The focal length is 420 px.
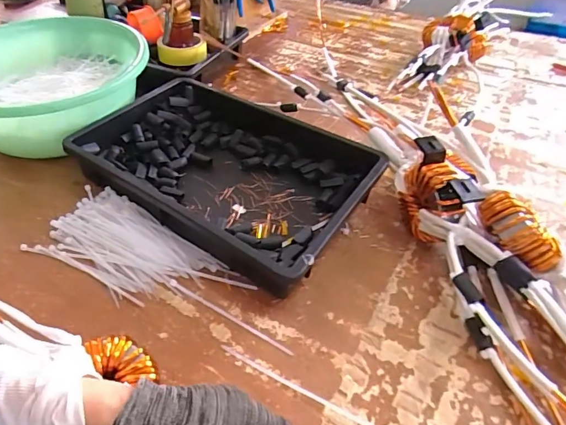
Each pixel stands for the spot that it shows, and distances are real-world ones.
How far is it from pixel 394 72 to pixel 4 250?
74.2 cm

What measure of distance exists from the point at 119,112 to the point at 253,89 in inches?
11.66

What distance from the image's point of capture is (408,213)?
541 mm

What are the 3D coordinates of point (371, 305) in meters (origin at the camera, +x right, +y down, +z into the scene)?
(0.091, 0.097, 0.472)

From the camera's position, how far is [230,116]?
65.6 cm

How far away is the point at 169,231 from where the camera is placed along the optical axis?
499 mm

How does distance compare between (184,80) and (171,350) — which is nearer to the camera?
(171,350)

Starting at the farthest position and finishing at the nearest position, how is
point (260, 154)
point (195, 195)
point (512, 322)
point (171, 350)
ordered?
point (260, 154)
point (195, 195)
point (512, 322)
point (171, 350)

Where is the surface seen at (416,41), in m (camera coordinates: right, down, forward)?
(0.311, -0.404, 1.013)

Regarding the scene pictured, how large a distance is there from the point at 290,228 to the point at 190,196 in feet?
0.46

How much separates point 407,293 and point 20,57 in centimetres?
70.1

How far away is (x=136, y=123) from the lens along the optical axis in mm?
603

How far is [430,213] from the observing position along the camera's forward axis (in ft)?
1.61

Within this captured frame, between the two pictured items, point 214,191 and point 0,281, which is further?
point 214,191

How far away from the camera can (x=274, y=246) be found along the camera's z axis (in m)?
0.50

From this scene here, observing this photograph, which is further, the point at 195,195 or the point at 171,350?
the point at 195,195

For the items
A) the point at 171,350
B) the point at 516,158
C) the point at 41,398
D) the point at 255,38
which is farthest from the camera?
the point at 255,38

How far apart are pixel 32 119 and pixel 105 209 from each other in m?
0.15

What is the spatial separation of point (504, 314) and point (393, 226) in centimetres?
14.8

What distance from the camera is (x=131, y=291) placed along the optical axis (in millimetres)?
447

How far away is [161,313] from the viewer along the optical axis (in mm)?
439

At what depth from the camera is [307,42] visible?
0.96 m

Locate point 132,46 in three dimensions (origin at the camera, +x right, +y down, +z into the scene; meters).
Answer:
(-0.251, -0.277, 0.663)
